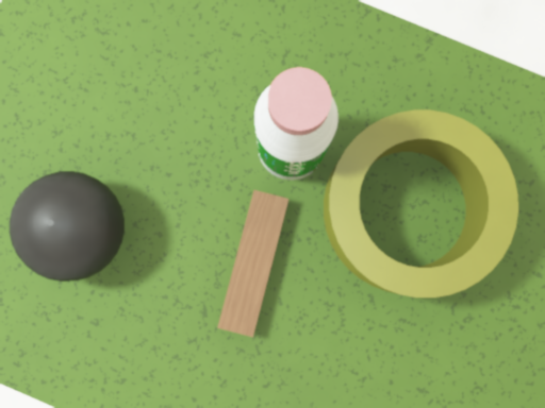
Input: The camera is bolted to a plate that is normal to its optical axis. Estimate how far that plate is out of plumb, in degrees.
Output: 85
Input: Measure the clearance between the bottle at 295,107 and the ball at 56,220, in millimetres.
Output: 91
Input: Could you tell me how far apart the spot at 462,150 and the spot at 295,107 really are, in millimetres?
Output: 132
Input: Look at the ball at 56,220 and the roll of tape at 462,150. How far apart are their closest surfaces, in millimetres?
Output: 123
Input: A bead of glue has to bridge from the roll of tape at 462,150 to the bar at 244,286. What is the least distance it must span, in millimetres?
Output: 23
